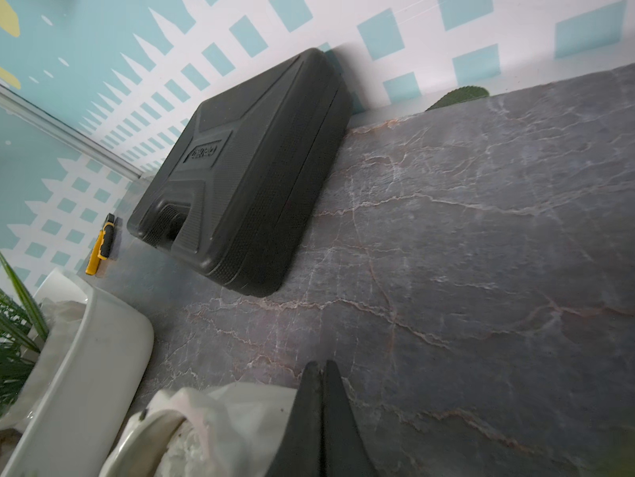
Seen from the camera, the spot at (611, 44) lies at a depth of 15.5 centimeters.
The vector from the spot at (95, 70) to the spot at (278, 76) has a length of 39.0 centimeters.
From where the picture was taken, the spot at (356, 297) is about 16.4 centimeters away.
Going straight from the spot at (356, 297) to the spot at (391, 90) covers 18.7 centimeters.
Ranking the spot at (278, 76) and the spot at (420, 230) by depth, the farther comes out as the spot at (278, 76).
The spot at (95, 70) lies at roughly 42.1 centimeters from the camera.
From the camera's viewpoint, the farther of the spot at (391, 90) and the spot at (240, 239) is the spot at (391, 90).
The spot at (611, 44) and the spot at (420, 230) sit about 15.8 centimeters from each other.
